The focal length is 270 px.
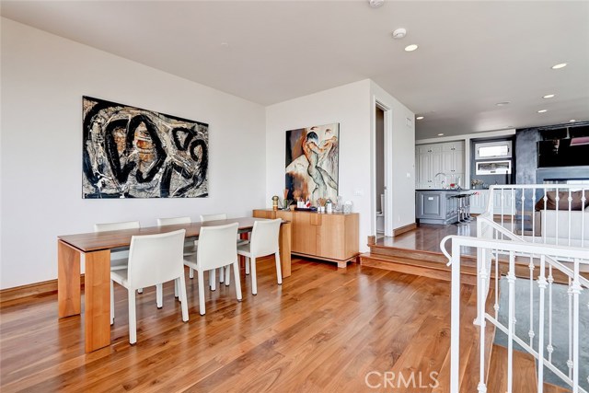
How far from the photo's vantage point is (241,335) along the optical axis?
2193mm

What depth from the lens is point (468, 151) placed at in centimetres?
866

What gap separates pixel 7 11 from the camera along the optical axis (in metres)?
2.65

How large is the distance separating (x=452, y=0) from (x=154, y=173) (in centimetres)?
398

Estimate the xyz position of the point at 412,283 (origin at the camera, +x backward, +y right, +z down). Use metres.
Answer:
(-3.46, 1.50, 1.10)

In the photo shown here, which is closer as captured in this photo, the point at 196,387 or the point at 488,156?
the point at 196,387

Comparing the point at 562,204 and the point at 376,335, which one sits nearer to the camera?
the point at 376,335

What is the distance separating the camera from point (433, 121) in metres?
7.12

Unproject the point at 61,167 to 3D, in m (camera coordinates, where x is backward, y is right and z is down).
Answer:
(-3.10, -2.66, -0.34)

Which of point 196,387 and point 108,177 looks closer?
point 196,387

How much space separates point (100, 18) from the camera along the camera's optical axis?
2.74 m

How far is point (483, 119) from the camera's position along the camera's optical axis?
22.5ft

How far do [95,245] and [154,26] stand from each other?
2.31m

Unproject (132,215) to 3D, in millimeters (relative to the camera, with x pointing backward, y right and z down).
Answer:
(-3666, -2190, 261)

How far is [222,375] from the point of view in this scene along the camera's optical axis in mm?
1727

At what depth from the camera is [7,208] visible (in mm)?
2787

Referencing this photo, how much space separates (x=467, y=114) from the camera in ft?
21.1

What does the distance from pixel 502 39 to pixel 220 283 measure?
4.45m

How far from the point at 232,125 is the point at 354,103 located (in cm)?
220

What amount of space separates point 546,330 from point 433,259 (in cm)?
133

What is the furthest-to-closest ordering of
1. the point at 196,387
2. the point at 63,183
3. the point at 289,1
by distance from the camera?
the point at 63,183
the point at 289,1
the point at 196,387

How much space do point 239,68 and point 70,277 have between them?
318cm

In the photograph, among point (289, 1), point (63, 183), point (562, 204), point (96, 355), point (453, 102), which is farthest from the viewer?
point (453, 102)
